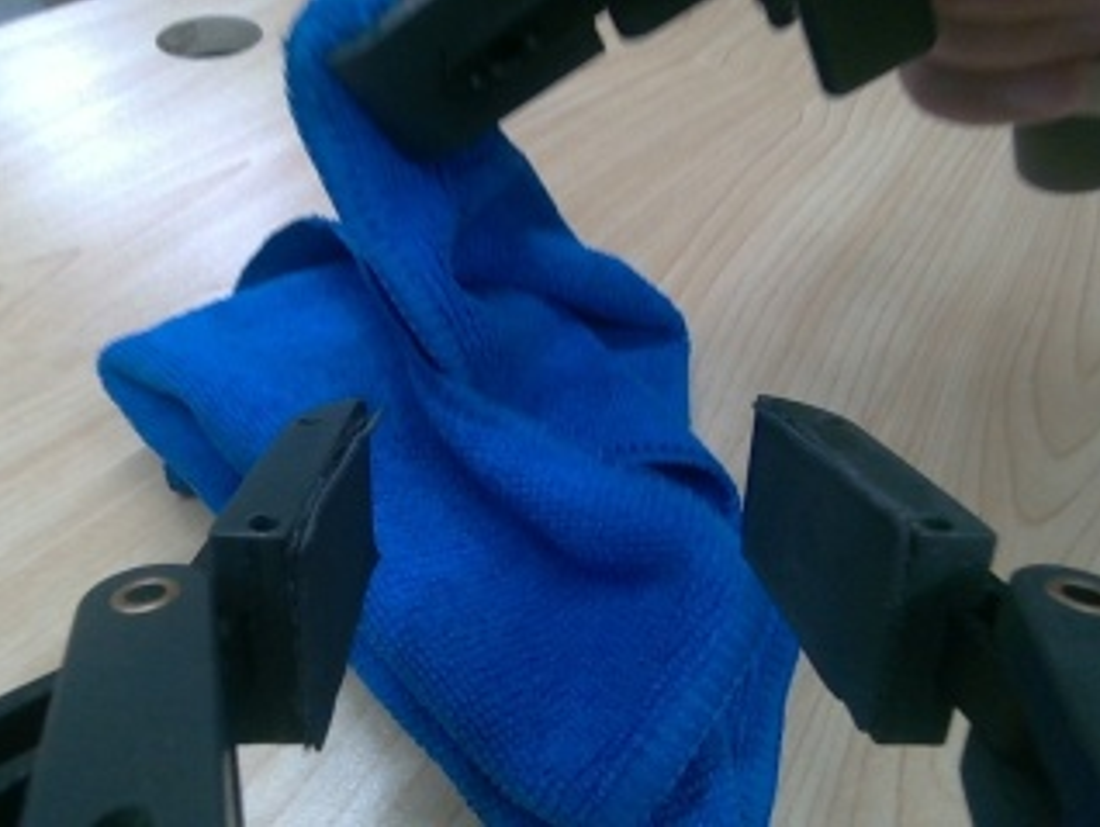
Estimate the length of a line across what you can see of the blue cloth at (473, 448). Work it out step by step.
True size ≈ 16.6 cm
Edge pixels: (279, 233), (774, 780)
Size in pixels = √((774 - 279)² + (780 - 233)²) = 738 px
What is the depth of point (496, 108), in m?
0.122
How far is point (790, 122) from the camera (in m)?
0.322
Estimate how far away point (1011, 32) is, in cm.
13.3
